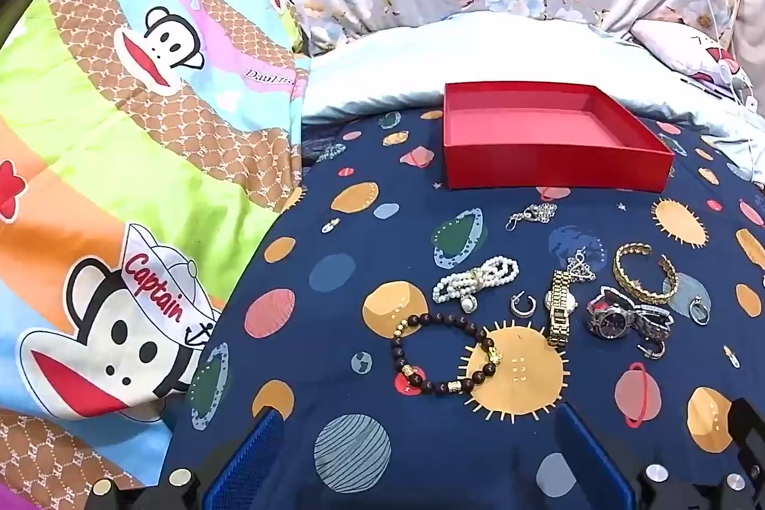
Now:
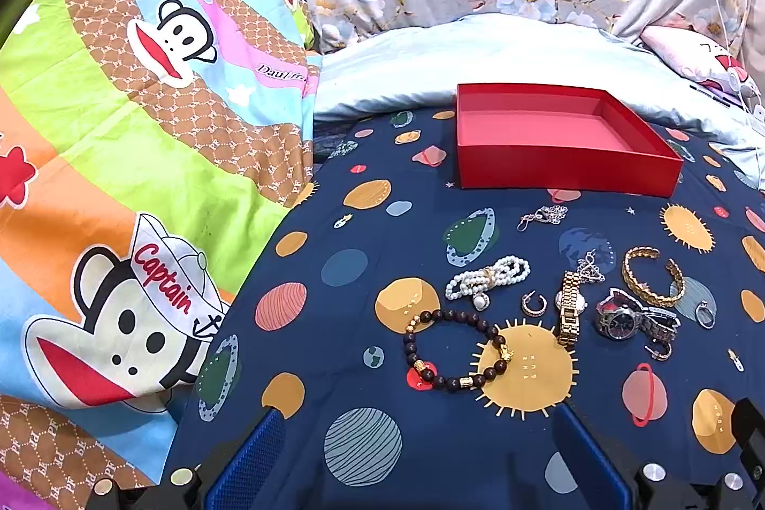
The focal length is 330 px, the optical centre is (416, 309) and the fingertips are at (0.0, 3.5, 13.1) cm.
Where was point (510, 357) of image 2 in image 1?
[498, 360]
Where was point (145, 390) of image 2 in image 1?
[139, 400]
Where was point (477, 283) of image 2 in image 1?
[464, 285]
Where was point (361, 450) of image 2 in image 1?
[350, 456]
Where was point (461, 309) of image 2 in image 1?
[449, 311]
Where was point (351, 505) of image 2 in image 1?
out of view
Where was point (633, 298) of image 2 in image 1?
[624, 296]
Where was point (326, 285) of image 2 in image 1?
[314, 291]
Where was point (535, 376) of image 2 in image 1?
[525, 378]
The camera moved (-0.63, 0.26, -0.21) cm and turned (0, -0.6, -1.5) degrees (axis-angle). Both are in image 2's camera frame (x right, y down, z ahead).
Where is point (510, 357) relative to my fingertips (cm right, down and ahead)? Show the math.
Same point in image 1: (498, 360)
Lens distortion: small
Corrected for the turn = (498, 360) rotated by (0, 0.6, 1.5) degrees = (500, 362)
Parallax in x = 500 - 510 = -10 px
Pixels from centre = 500 - 416 = 84 px
Depth = (focal length * move right - pixels from centre * move ahead) / parallax = (330 * (-0.63) - 84 * (-0.21)) / (-10) = (-207.9 - (-17.64)) / (-10) = -190.26 / (-10) = 19.0 cm
Right of the camera: about 5.6 cm
Down from the camera: about 2.9 cm
Offset = (right, down, depth) - fingertips = (5.6, 2.9, 19.0) - (0.0, 3.5, 13.1) = (5.6, -0.6, 5.9) cm
Between the fingers? no
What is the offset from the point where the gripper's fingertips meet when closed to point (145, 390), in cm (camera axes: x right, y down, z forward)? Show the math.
Same point in image 1: (139, 400)
Lens distortion: too large to triangulate
Estimated depth: about 20.9 cm
Right of the camera: about -23.6 cm
Down from the camera: about 7.1 cm
Offset = (right, down, depth) - fingertips = (-23.6, 7.1, 20.9) - (0.0, 3.5, 13.1) = (-23.6, 3.6, 7.8) cm
Between the fingers? no
